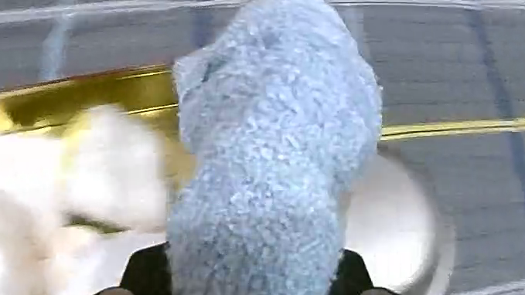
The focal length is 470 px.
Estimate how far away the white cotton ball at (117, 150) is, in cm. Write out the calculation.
Real size: about 5.6 cm
Edges: (114, 225), (120, 109)
Apparent size = sqrt((120 - 114)^2 + (225 - 109)^2) = 116 px
Depth = focal length * real size / apparent size = 470 * 5.6 / 116 = 22.7 cm
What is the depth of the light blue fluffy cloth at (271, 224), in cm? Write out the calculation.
Real size: about 3.3 cm
Edges: (168, 220), (341, 228)
Apparent size = sqrt((341 - 168)^2 + (228 - 220)^2) = 173 px
Depth = focal length * real size / apparent size = 470 * 3.3 / 173 = 9.0 cm
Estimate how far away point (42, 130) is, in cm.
25.7
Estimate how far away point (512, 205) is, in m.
0.252
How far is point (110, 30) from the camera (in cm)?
32.3
